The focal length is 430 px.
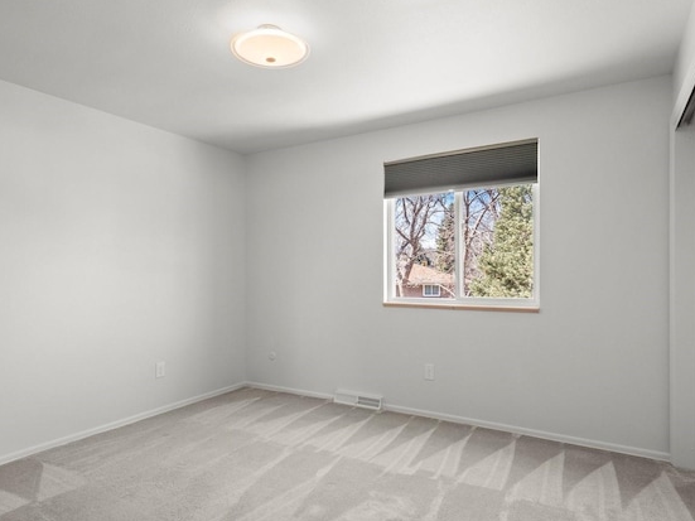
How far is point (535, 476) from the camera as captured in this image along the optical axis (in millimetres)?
2549

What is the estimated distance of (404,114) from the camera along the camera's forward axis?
3611mm

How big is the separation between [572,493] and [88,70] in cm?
387

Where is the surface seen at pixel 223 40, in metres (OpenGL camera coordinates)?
(-0.69, 1.23, -2.50)

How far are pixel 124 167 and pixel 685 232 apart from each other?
414cm

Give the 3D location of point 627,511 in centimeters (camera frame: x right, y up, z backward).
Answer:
(143, -129, -213)

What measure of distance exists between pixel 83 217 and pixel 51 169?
1.30 ft

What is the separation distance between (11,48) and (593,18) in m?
3.22

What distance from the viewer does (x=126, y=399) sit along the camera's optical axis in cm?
365

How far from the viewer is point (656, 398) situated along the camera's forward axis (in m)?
2.79

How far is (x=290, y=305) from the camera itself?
14.8ft

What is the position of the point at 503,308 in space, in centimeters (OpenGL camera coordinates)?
(124, -38, -337)

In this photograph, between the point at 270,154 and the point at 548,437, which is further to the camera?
the point at 270,154

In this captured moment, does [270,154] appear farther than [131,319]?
Yes

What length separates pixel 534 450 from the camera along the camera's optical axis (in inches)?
115

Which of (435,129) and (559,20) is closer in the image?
(559,20)

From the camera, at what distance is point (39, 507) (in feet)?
7.47

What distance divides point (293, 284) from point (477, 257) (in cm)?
190

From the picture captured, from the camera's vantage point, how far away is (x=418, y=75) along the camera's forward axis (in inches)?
114

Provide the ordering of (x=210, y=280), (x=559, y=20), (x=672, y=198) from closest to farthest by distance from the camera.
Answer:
(x=559, y=20)
(x=672, y=198)
(x=210, y=280)

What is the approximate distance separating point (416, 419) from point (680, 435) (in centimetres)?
181

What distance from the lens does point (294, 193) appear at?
4.53 m

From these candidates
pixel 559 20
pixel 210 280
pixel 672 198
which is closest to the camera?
pixel 559 20
